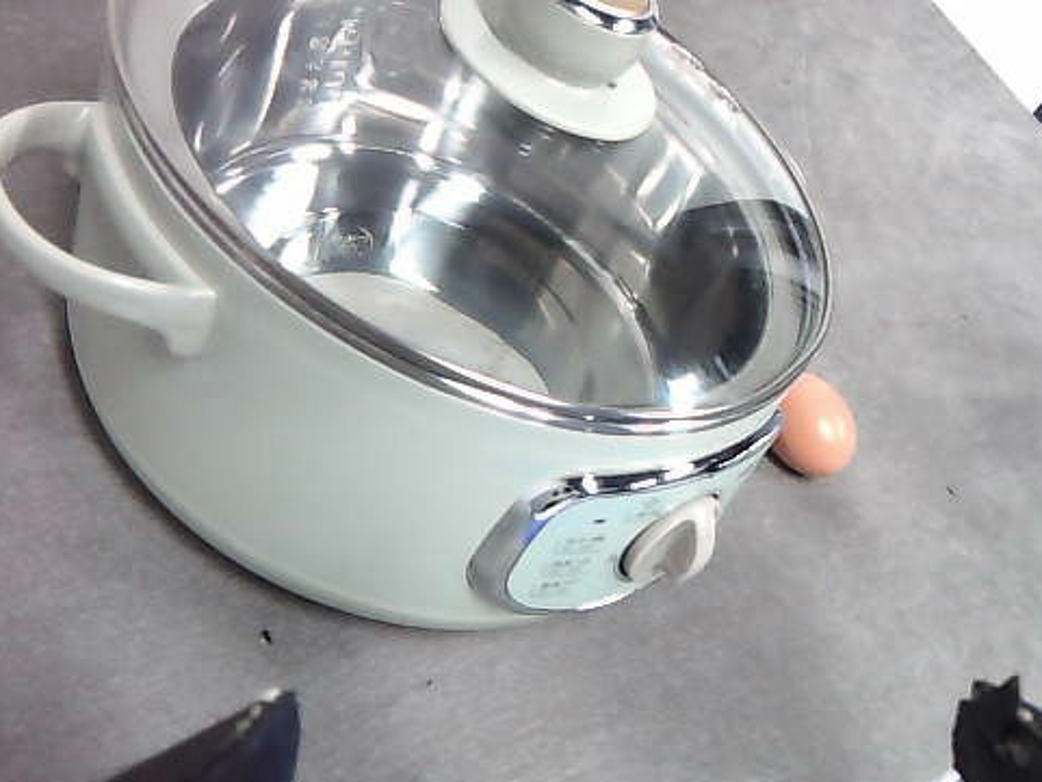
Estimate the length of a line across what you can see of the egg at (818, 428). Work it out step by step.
Physical size ≈ 5.1 cm
Opposite edges: (809, 474), (829, 381)
Size in the image = √((829 − 809)² + (474 − 381)²) = 95 px
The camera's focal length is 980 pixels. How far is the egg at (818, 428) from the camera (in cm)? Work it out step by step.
Depth = focal length × physical size / size in the image = 980 × 5.1 / 95 = 52.6 cm
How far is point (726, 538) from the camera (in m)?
0.467
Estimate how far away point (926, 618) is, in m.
0.501
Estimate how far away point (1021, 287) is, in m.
0.777
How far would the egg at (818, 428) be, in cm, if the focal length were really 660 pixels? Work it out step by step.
Depth = focal length × physical size / size in the image = 660 × 5.1 / 95 = 35.4 cm
